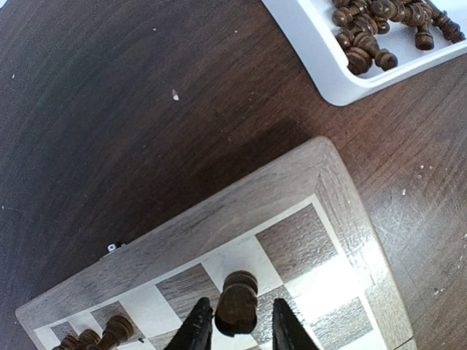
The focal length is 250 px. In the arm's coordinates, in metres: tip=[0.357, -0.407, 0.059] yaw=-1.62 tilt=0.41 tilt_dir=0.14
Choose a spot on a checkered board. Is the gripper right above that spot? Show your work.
Checkered board: pixel (294, 251)
Going straight down, the gripper lands at: (243, 309)
Error right in the picture ≈ 0.023 m
Error up in the picture ≈ 0.019 m
Picture right, in the arm's axes = (cos(yaw), sin(yaw)) = (cos(-1.62), sin(-1.62)) = (-0.049, -0.999)
Picture up, in the arm's axes = (-sin(yaw), cos(yaw)) = (0.999, -0.049)
Move = error right × picture right + error up × picture up = 0.023 × (-0.049, -0.999) + 0.019 × (0.999, -0.049) = (0.018, -0.024) m
Target = tip + move = (0.357, -0.407) + (0.018, -0.024) = (0.375, -0.431) m
Distance to move = √(0.018² + (-0.024)²) = 0.030 m
Lined up (within 0.02 m)? 0.030 ≥ 0.02, so no
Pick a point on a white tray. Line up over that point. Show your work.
White tray: pixel (305, 22)
Going straight down, the gripper lands at: (243, 309)
Error right in the picture ≈ 0.028 m
Error up in the picture ≈ 0.128 m
Picture right, in the arm's axes = (cos(yaw), sin(yaw)) = (cos(-1.62), sin(-1.62)) = (-0.049, -0.999)
Picture up, in the arm's axes = (-sin(yaw), cos(yaw)) = (0.999, -0.049)
Move = error right × picture right + error up × picture up = 0.028 × (-0.049, -0.999) + 0.128 × (0.999, -0.049) = (0.127, -0.034) m
Target = tip + move = (0.357, -0.407) + (0.127, -0.034) = (0.484, -0.441) m
Distance to move = √(0.127² + (-0.034)²) = 0.131 m
Lined up already (within 0.02 m)? 0.131 ≥ 0.02, so no
